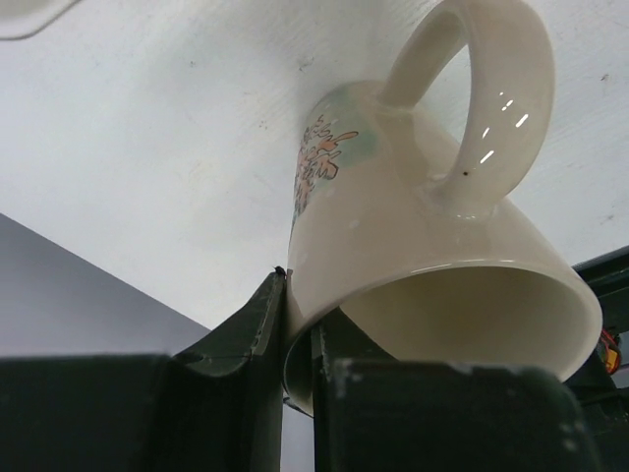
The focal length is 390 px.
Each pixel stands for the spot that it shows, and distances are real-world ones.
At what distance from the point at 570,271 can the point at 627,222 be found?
0.722ft

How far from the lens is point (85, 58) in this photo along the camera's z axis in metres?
0.189

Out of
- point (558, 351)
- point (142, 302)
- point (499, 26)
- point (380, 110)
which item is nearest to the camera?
point (499, 26)

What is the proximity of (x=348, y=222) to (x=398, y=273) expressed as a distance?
0.082ft

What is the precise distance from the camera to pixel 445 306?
0.158 m

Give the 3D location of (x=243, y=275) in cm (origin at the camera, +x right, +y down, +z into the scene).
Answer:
(-5.4, 2.8, 30.4)

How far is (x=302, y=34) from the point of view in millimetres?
180

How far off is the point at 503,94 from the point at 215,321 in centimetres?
31.7

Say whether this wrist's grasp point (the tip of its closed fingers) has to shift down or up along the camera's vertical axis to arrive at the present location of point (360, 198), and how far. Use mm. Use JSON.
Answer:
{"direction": "up", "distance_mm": 29}

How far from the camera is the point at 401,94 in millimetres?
146

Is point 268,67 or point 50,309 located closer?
point 268,67

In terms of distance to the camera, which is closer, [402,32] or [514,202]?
[402,32]

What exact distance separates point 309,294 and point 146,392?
6.9 centimetres

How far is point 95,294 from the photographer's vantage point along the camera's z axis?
13.25 inches

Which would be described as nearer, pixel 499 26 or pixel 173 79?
pixel 499 26

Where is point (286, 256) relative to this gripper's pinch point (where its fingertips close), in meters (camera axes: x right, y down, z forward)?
(-0.014, -0.005, 0.138)

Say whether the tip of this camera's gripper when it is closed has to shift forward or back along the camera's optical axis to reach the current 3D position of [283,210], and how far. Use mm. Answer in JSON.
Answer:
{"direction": "forward", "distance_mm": 107}

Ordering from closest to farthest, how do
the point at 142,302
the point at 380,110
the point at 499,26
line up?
the point at 499,26 → the point at 380,110 → the point at 142,302

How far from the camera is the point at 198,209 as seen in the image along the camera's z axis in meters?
0.257

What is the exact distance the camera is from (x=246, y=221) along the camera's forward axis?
264 millimetres

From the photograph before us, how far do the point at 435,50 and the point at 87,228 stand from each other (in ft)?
0.836

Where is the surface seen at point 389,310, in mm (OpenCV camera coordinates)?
(33, 30, 164)

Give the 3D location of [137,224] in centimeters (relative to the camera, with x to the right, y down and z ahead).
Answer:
(-12.2, -1.1, 26.8)

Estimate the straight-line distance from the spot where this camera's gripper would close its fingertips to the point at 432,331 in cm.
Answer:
5.8

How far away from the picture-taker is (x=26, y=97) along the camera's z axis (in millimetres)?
204

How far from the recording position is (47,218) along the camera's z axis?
0.266 metres

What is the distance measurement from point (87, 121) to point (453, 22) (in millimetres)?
198
